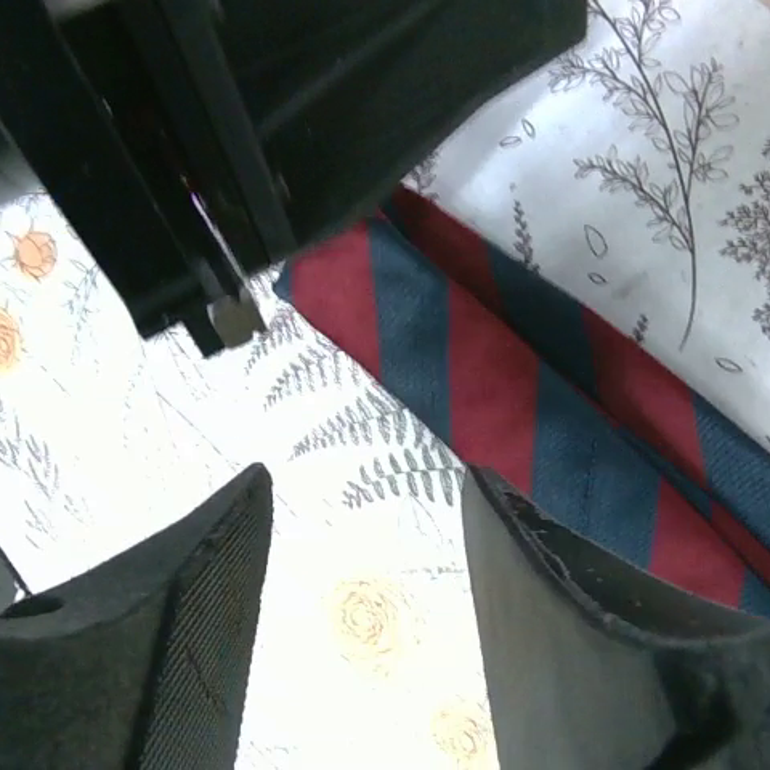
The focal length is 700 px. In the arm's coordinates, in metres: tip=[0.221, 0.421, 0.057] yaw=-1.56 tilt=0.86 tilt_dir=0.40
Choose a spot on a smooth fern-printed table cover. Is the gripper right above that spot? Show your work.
Smooth fern-printed table cover: at (688, 172)
Where the gripper would land: (440, 443)
Offset right in the image ≈ 0.061 m
Offset up in the image ≈ 0.068 m
Image right, in the arm's axes = (cos(yaw), sin(yaw)) = (cos(-1.56), sin(-1.56)) = (0.011, -1.000)
Image up, in the arm's axes = (-sin(yaw), cos(yaw)) = (1.000, 0.011)
Move = offset right * image right + offset up * image up = 0.061 * (0.011, -1.000) + 0.068 * (1.000, 0.011) = (0.069, -0.060) m
Target = tip + move = (0.221, 0.421) + (0.069, -0.060) = (0.290, 0.361) m
Distance to move = sqrt(0.069^2 + (-0.060)^2) = 0.091 m
Lined up (within 0.02 m)? 0.091 >= 0.02, so no
